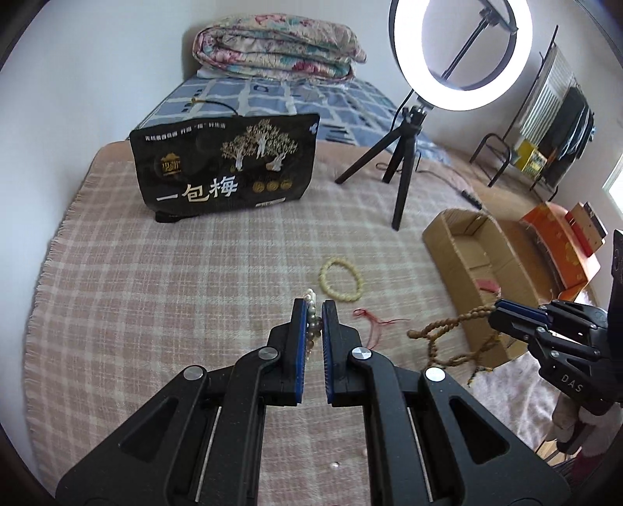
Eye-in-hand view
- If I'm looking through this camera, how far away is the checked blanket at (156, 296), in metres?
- It's roughly 0.229 metres from the lens.
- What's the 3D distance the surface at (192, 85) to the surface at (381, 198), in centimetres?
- Around 85.2 centimetres.
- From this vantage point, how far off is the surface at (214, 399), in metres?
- 0.063 metres from the camera.
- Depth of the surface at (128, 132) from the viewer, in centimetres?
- About 44.1 centimetres from the camera.
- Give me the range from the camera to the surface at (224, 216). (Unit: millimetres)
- Depth: 324 millimetres.
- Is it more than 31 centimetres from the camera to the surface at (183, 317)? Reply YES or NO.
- NO.
